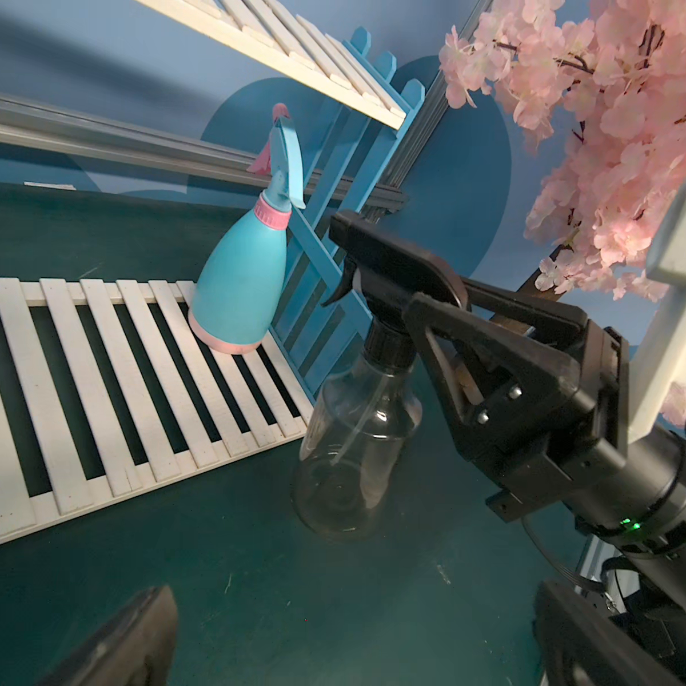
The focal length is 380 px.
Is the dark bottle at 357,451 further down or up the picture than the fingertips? up
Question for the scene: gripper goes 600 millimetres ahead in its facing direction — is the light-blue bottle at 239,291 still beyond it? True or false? false
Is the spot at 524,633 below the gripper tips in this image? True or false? true
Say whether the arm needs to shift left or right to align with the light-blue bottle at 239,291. left
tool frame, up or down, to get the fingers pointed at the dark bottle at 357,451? down
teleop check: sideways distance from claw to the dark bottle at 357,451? 1 millimetre to the right
